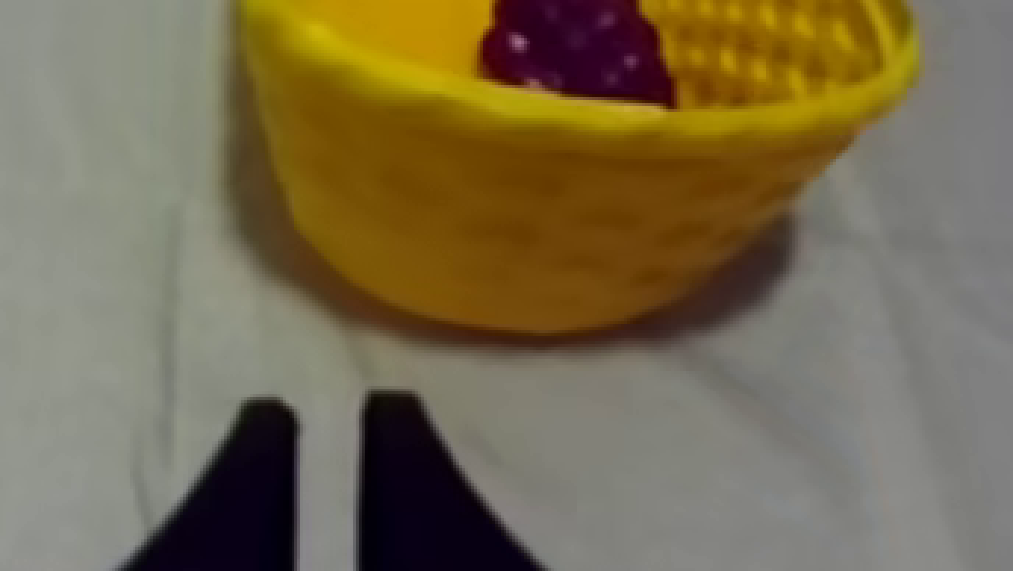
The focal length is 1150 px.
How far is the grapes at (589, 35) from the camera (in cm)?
35.1
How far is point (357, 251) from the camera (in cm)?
29.8
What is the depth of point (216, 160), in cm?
34.8
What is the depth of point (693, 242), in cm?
28.7
